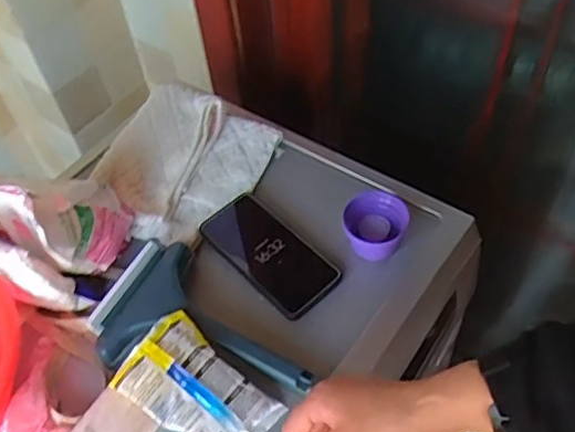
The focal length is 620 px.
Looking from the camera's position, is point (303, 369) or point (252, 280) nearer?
point (303, 369)

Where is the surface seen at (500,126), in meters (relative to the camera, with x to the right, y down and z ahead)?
(0.417, -0.176, 1.207)

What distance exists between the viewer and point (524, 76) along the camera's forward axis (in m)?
1.10

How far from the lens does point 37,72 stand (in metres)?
0.98

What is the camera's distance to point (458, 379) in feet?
1.35

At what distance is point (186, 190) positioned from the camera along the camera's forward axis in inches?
28.85

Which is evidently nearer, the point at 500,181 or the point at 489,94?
the point at 489,94

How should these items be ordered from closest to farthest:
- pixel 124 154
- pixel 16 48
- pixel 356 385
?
pixel 356 385, pixel 124 154, pixel 16 48

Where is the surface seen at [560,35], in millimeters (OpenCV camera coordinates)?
(406, -269, 918)

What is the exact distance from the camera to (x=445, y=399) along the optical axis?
0.41 meters

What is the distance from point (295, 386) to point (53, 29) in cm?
69.0

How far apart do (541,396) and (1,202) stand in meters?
0.48

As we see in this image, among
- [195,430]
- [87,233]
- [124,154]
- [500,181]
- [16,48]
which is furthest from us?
[500,181]

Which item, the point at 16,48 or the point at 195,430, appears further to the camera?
the point at 16,48

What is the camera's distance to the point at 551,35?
93.2 centimetres

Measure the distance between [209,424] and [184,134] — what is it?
36.2cm

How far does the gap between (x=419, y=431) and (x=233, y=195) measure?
395 millimetres

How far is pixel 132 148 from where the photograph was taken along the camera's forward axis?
756 mm

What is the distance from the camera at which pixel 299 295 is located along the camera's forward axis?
66.2cm

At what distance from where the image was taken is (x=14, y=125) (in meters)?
1.23

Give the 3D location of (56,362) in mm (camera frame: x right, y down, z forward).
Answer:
(-235, 150, 628)

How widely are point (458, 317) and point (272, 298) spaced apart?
259 mm

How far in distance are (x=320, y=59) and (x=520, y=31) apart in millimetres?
323
